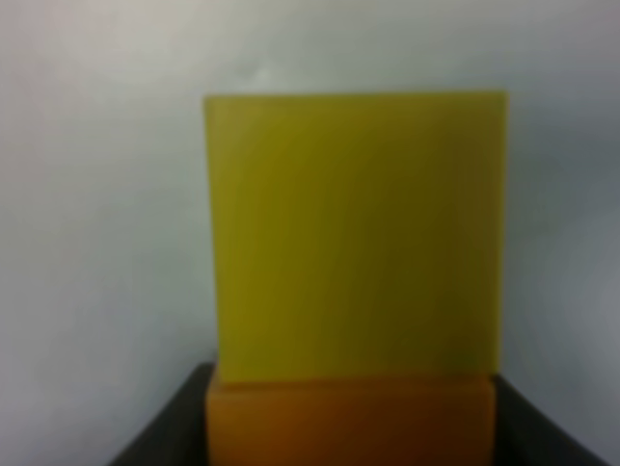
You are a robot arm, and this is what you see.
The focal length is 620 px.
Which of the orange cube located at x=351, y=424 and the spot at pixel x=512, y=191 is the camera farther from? The spot at pixel x=512, y=191 is deeper.
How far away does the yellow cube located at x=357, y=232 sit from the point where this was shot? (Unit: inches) 3.8 inches or so.
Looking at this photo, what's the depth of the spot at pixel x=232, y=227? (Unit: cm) Roughly 9.5 centimeters from the viewpoint.
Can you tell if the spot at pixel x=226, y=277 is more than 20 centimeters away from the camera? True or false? false
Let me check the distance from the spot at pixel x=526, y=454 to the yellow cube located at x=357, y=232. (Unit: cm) About 3.9 centimeters apart.
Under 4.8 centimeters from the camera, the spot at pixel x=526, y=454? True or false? false
